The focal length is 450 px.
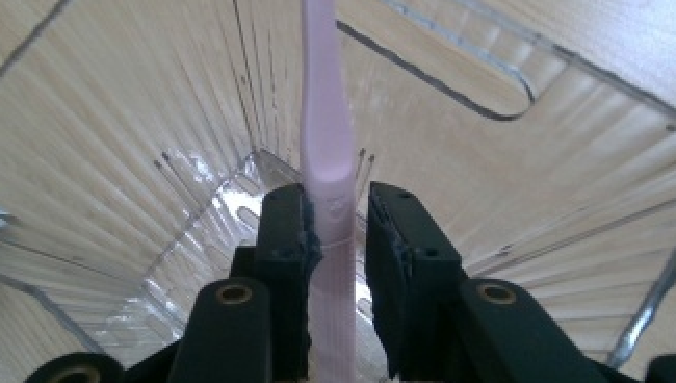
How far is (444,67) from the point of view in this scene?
214 millimetres

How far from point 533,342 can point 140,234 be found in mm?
158

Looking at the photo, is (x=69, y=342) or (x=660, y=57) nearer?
(x=69, y=342)

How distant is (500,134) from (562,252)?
5.5 centimetres

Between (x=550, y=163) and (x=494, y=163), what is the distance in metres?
0.024

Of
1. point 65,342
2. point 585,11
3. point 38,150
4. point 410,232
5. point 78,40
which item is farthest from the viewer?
point 585,11

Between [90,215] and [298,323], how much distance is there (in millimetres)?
143

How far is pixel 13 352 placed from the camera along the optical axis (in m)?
0.160

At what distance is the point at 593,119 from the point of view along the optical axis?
20.9cm

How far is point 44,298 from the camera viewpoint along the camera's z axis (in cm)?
16.7

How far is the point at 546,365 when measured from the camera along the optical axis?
57 millimetres

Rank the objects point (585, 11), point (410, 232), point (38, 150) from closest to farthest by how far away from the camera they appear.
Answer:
1. point (410, 232)
2. point (38, 150)
3. point (585, 11)

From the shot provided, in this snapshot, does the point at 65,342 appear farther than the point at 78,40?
No

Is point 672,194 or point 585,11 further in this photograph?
point 585,11

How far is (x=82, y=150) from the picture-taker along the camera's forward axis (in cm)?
18.9

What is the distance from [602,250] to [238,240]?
14.5cm

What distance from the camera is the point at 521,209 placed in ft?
0.631

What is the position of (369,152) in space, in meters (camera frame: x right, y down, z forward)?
(0.013, -0.017, 0.197)

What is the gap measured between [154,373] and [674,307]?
19.6cm

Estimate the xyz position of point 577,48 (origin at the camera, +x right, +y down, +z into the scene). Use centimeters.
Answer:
(11.1, -6.7, 22.2)

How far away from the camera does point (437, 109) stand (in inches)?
8.13

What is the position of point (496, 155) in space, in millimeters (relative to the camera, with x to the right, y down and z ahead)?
(67, -16, 200)

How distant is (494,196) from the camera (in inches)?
7.62
